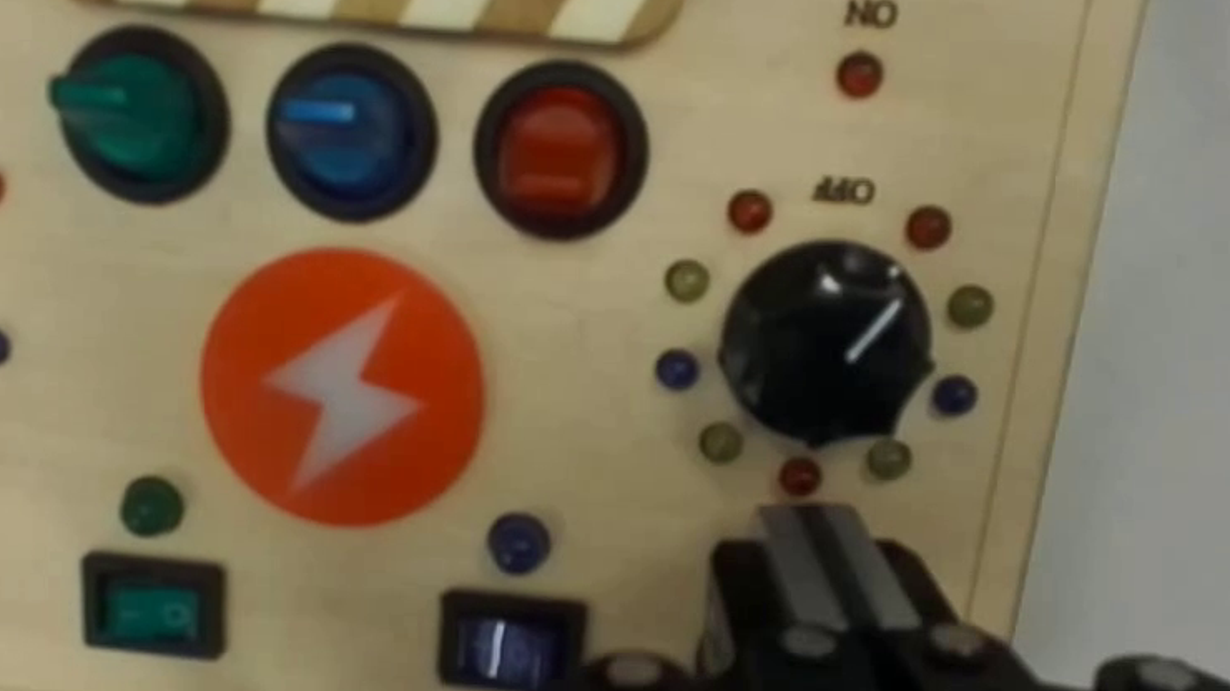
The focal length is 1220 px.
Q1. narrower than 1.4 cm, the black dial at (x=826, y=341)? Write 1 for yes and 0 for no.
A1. 0

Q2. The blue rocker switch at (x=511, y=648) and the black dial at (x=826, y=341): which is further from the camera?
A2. The blue rocker switch sits farther back.

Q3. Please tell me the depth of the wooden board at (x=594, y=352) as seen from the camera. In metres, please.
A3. Roughly 0.164 m from the viewpoint.

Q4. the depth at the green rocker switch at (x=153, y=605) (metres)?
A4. About 0.180 m from the camera.

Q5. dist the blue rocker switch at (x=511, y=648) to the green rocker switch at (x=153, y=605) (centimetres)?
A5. That's roughly 5.3 cm.

